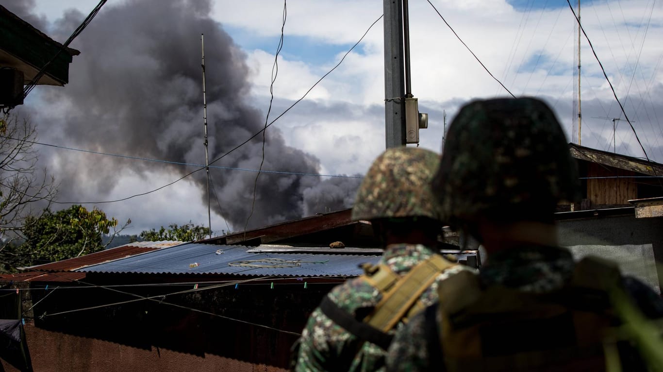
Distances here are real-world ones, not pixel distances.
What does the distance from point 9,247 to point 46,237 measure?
11.6 feet

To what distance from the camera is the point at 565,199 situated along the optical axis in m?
1.40

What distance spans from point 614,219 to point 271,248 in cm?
655

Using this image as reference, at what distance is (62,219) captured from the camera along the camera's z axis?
22266mm

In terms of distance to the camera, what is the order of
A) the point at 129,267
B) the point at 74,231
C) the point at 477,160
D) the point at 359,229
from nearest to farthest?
1. the point at 477,160
2. the point at 129,267
3. the point at 359,229
4. the point at 74,231

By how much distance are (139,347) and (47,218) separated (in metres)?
14.6

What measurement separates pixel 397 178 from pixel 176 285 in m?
7.39

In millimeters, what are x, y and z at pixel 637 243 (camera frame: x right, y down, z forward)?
(5613, 1055, 11188)

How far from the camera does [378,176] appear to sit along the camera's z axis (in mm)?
2061

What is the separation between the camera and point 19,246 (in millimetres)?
19594

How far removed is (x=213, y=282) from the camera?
739 centimetres

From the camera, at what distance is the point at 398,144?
620cm

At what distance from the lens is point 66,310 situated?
35.2 feet

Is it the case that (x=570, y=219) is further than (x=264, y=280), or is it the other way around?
(x=570, y=219)

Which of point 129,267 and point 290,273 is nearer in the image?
point 290,273

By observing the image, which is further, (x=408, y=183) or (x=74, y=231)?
(x=74, y=231)

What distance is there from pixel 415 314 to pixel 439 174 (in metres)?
0.33

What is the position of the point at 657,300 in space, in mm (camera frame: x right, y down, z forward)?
(760, 268, 1423)

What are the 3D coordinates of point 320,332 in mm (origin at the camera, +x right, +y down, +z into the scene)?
(-32, 433, 1807)

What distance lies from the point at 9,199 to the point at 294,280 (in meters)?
11.4

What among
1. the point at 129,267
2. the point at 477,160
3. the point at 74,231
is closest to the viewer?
the point at 477,160

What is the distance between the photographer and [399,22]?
20.8 feet

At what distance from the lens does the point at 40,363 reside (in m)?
10.8
